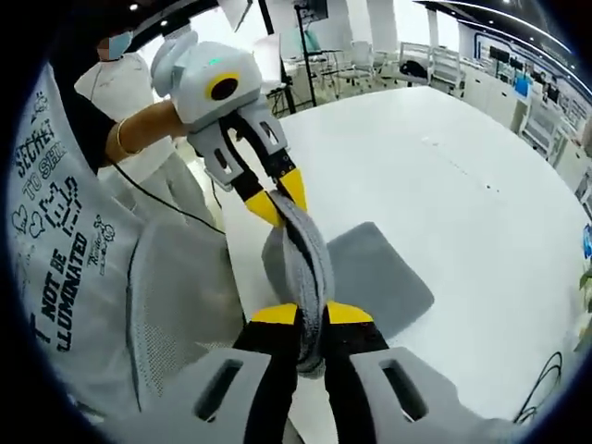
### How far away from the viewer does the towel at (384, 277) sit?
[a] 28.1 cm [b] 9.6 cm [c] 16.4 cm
[a]

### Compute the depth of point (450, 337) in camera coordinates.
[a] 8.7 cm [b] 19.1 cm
[b]

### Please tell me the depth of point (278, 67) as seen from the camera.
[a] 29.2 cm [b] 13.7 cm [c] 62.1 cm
[c]

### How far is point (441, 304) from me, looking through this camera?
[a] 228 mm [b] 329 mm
[a]

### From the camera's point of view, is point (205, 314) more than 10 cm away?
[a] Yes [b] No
[a]

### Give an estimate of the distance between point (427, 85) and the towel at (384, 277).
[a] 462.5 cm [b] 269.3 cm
[b]

